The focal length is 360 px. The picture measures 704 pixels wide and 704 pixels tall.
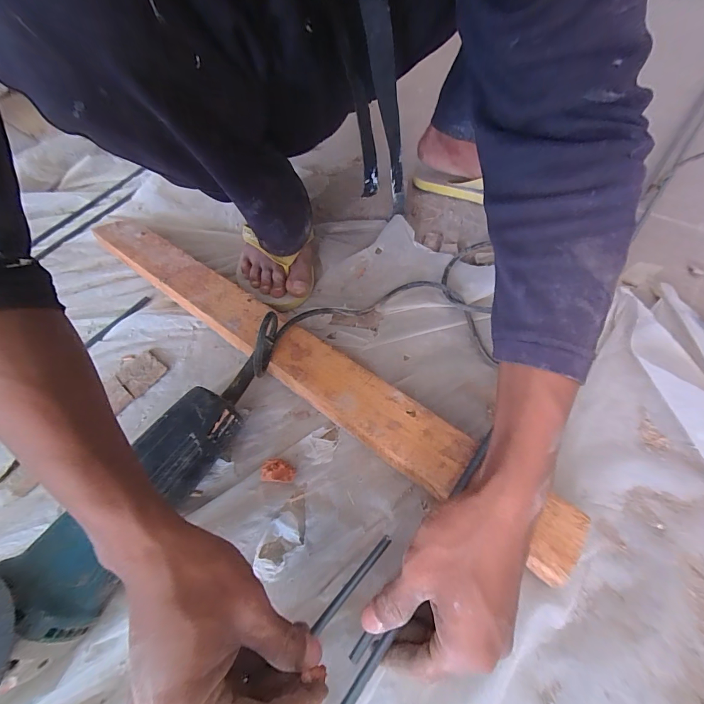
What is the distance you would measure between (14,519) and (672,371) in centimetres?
59.5

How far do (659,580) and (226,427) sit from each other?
35.0 centimetres

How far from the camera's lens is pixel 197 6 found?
185 millimetres

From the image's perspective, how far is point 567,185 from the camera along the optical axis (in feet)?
0.66

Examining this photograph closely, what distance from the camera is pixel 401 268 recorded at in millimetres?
461

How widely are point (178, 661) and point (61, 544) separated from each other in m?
0.15

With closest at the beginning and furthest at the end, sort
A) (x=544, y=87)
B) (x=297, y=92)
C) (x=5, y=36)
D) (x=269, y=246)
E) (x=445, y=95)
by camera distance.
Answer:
(x=5, y=36)
(x=544, y=87)
(x=297, y=92)
(x=269, y=246)
(x=445, y=95)

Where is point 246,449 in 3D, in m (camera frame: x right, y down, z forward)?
(-0.101, 0.093, 0.341)

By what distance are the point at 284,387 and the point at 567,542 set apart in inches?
10.82

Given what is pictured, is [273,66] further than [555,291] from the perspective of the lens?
Yes

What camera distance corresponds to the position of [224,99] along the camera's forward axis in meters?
0.24

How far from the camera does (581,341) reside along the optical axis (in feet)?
0.63

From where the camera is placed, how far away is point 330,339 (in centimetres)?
40.2

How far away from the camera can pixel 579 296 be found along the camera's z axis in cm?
19.6

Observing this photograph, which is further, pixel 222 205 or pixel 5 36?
pixel 222 205

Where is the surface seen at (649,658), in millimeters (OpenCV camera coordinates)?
(197, 202, 236)

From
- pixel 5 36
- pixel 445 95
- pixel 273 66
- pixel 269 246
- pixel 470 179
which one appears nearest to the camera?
pixel 5 36

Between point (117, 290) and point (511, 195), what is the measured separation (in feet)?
1.64

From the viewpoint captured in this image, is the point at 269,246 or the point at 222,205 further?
the point at 222,205

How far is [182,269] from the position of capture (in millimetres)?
446

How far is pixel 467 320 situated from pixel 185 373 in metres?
0.32

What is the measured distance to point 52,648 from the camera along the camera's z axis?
234 mm

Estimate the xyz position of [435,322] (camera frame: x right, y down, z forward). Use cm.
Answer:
(9.5, -3.3, 40.6)
